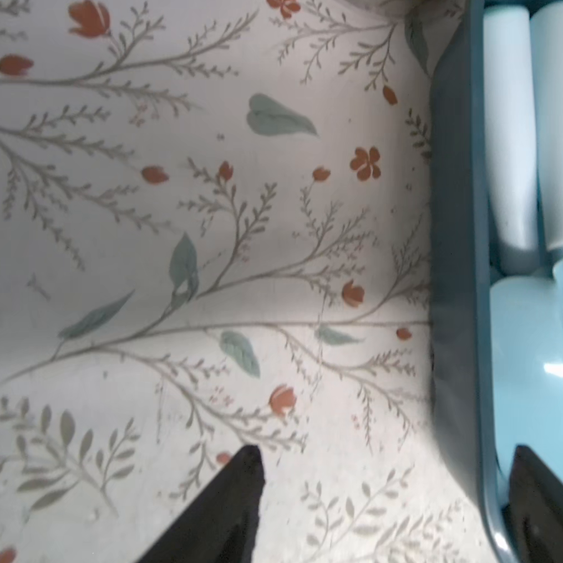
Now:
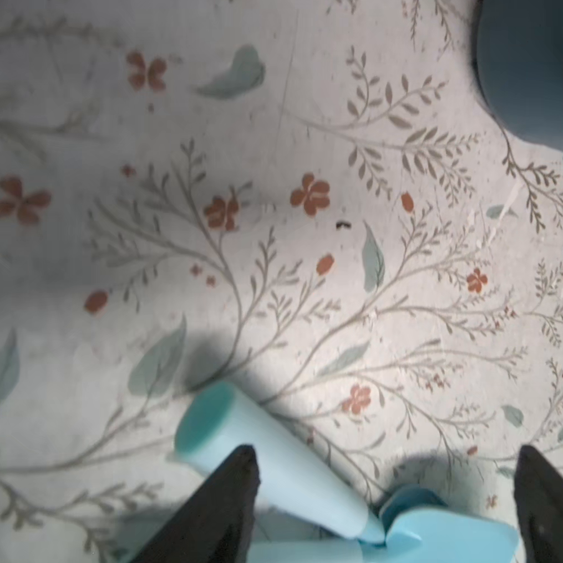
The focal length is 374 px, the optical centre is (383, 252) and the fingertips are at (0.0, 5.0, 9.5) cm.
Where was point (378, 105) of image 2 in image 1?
[339, 524]
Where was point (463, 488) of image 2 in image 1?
out of view
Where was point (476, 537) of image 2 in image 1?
out of view
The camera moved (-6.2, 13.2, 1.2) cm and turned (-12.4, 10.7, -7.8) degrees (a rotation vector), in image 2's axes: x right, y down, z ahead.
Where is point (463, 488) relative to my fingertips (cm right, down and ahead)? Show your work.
In image 1: out of view, so can't triangulate
Estimated depth ≈ 23.1 cm
Right of the camera ≈ 5.0 cm
Down from the camera ≈ 13.7 cm
From the fingertips = (right, down, depth) − fingertips = (5.0, 13.7, 23.1) − (0.0, 5.0, 9.5) = (5.0, 8.7, 13.6) cm
Would the fingertips close on that exact spot? no
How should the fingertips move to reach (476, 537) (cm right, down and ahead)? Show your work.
In image 1: out of view, so can't triangulate
Estimated depth ≈ 20.1 cm
Right of the camera ≈ 5.0 cm
Down from the camera ≈ 14.4 cm
From the fingertips = (right, down, depth) − fingertips = (5.0, 14.4, 20.1) − (0.0, 5.0, 9.5) = (5.0, 9.4, 10.6) cm
Would the fingertips close on that exact spot? no
